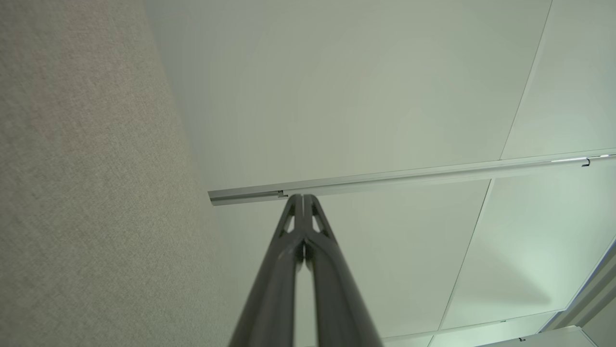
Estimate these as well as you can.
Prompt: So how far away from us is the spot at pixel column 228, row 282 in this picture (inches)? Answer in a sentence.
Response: The distance from the camera to the spot at pixel column 228, row 282 is 18.6 in.

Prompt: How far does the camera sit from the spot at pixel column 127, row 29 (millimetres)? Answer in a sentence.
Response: The depth of the spot at pixel column 127, row 29 is 240 mm.

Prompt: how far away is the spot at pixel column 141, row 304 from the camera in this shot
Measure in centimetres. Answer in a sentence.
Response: In this image, the depth of the spot at pixel column 141, row 304 is roughly 21.4 cm.

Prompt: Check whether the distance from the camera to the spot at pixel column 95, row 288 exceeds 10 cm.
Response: yes

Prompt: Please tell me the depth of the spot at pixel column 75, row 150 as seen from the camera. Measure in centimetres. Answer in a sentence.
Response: From where the picture was taken, the spot at pixel column 75, row 150 is about 16.5 cm away.

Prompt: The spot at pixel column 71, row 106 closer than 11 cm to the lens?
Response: no

